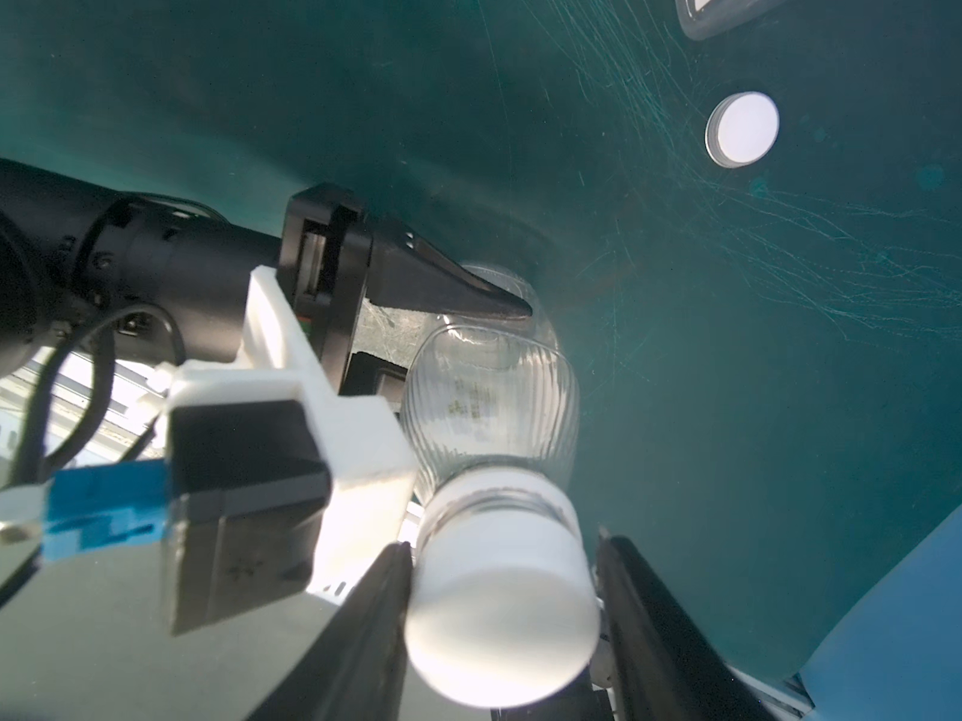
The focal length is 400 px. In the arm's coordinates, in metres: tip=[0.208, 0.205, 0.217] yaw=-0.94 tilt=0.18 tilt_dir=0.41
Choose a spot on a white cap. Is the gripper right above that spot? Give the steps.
White cap: at (501, 599)
Going straight down, the gripper lands at: (497, 323)
Error right in the picture ≈ -0.005 m
Error up in the picture ≈ 0.008 m, after correcting for the viewing angle (in raw pixels, the point is below the landing spot)
Picture right, in the arm's axes = (cos(yaw), sin(yaw)) = (cos(-0.94), sin(-0.94)) = (0.590, -0.808)
Picture up, in the arm's axes = (-sin(yaw), cos(yaw)) = (0.808, 0.590)
Move = error right × picture right + error up × picture up = -0.005 × (0.590, -0.808) + 0.008 × (0.808, 0.590) = (0.004, 0.009) m
Goal = tip + move = (0.208, 0.205) + (0.004, 0.009) = (0.212, 0.214) m
Distance to move = √(0.004² + 0.009²) = 0.010 m
Lined up (within 0.02 m)? 0.010 < 0.02, so yes
